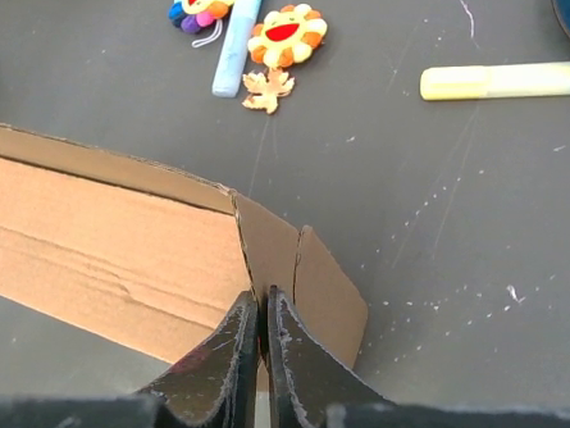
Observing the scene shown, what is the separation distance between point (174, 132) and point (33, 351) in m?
0.22

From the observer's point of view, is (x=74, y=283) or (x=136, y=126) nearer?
(x=74, y=283)

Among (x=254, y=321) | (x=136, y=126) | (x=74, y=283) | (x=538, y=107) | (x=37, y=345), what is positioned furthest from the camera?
(x=136, y=126)

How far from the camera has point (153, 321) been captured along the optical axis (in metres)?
0.18

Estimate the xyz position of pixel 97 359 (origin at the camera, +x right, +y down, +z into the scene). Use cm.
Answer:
(-14.9, 11.6, 39.2)

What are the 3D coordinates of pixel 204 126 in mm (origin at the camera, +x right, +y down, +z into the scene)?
(-70, -76, 436)

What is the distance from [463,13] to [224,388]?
1.317 ft

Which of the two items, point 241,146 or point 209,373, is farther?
point 241,146

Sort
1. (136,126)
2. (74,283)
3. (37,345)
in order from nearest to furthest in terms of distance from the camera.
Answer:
(74,283) → (37,345) → (136,126)

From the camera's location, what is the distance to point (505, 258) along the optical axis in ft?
1.09

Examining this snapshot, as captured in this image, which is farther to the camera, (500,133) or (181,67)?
(181,67)

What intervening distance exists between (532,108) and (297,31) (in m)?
0.19

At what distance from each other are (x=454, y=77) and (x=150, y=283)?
0.914 feet

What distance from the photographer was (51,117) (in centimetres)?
49.3

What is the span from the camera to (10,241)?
21.7 centimetres

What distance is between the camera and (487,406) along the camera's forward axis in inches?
12.08

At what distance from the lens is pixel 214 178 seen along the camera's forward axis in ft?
1.37

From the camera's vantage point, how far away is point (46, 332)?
1.359 feet

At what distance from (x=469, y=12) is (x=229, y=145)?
0.712ft

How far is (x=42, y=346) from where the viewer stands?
411 mm

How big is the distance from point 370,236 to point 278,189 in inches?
3.26

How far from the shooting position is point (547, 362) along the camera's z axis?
306 mm

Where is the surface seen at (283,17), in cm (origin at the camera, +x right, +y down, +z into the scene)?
(-0.1, -16.5, 42.8)
